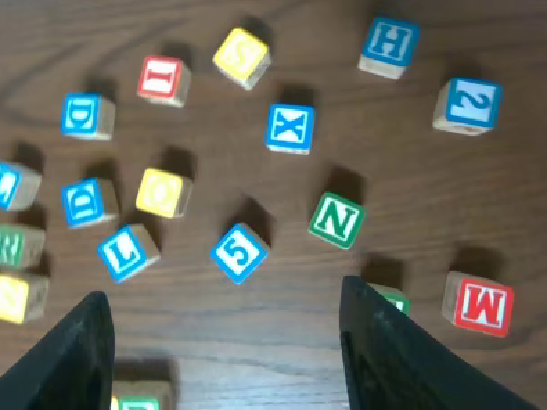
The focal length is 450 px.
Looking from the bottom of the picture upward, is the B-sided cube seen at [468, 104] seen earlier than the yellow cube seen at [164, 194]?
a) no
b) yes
a) no
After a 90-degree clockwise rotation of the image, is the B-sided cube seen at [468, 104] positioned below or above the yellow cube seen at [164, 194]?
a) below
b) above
a) below
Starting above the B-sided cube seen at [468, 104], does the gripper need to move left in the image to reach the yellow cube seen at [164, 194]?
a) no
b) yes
b) yes
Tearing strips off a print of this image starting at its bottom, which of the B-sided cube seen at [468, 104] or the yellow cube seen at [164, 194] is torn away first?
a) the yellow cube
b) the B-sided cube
a) the yellow cube
